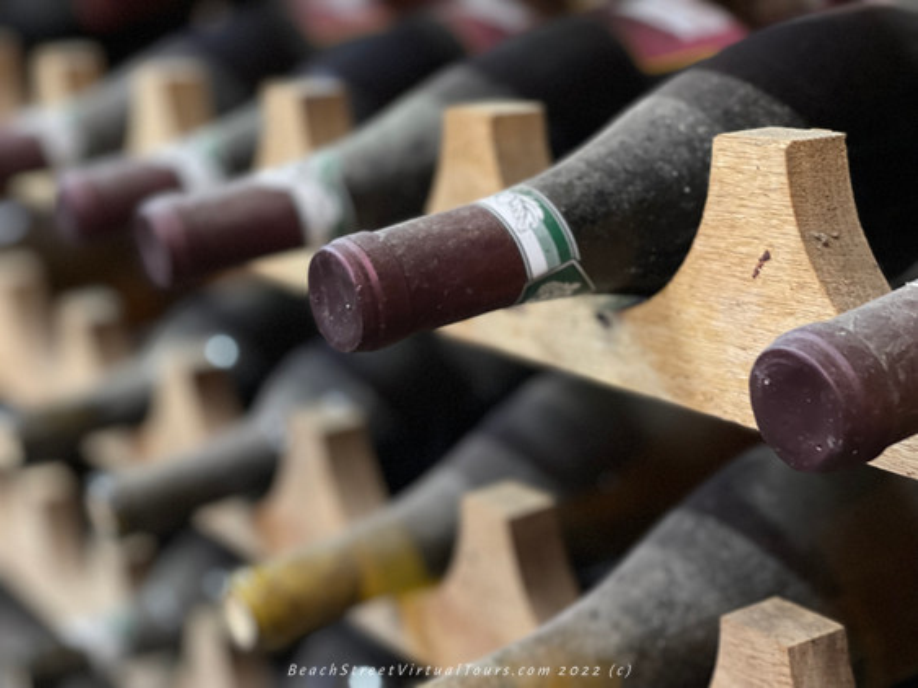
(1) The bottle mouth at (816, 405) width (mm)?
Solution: 29mm
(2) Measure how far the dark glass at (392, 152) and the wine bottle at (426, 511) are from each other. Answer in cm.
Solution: 11.0cm
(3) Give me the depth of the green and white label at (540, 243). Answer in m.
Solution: 0.421m
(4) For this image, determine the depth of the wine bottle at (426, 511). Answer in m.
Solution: 0.560m
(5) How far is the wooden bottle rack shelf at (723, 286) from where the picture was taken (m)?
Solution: 0.413m
